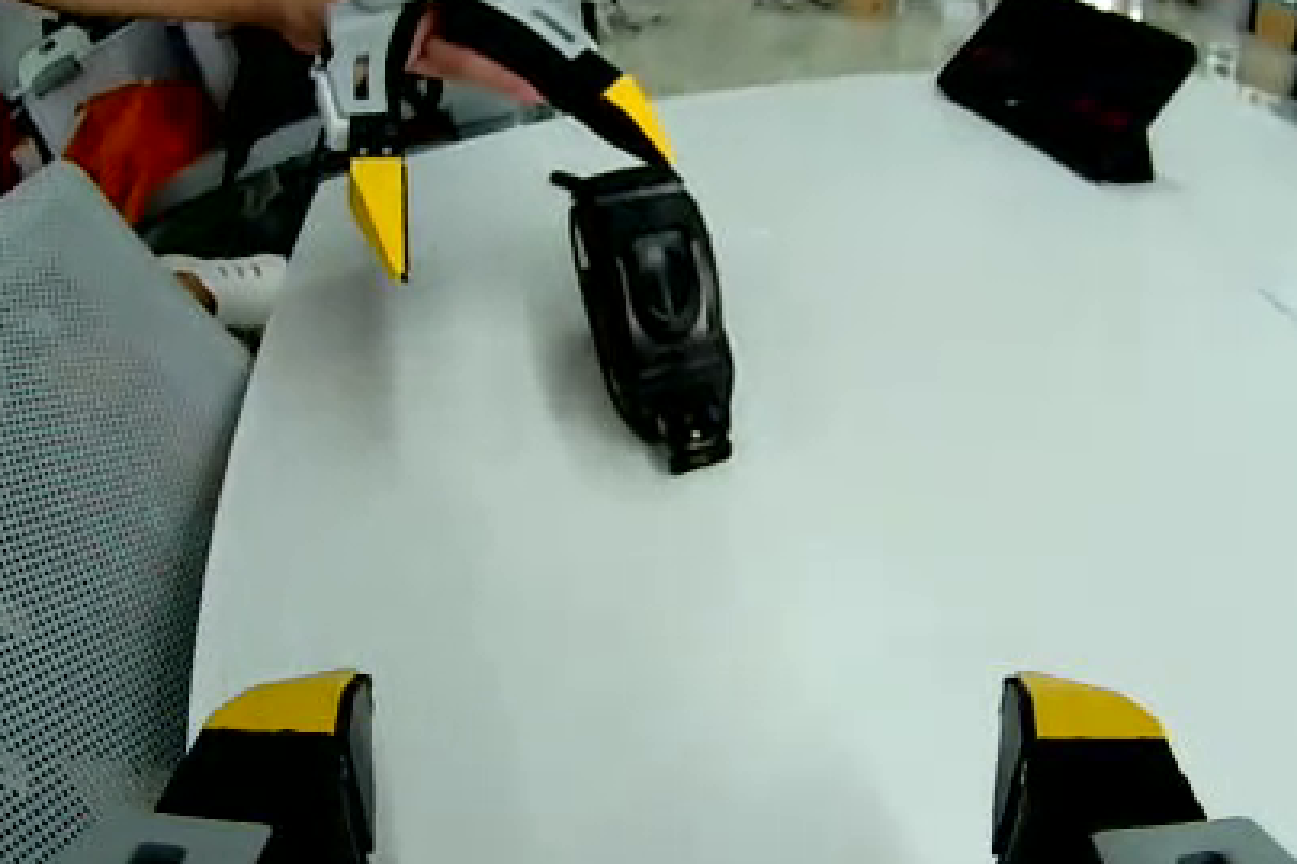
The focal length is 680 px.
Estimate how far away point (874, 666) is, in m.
0.18
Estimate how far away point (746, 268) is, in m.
0.35
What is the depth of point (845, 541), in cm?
21.4
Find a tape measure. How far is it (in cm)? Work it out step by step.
Location: (653, 309)
Edges: (623, 171), (695, 468)
Size in the image = √((695 − 623)² + (468 − 171)²) = 306 px
Real size ≈ 10.9 cm
Distance from the camera = focal length × real size ÷ size in the image = 680 × 10.9 ÷ 306 = 24.2 cm
